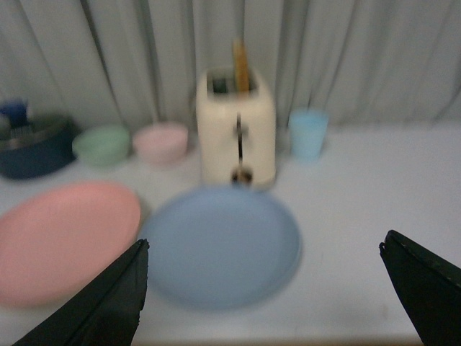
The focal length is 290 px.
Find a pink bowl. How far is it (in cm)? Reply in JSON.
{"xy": [160, 151], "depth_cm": 57.3}
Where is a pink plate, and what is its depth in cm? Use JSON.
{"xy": [61, 237], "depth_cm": 43.8}
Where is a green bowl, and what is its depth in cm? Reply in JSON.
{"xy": [98, 154], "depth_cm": 57.4}
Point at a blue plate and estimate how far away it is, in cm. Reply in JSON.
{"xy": [225, 249], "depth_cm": 40.7}
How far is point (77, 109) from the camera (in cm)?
64.3
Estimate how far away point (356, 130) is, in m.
0.684
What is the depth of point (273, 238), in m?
0.414
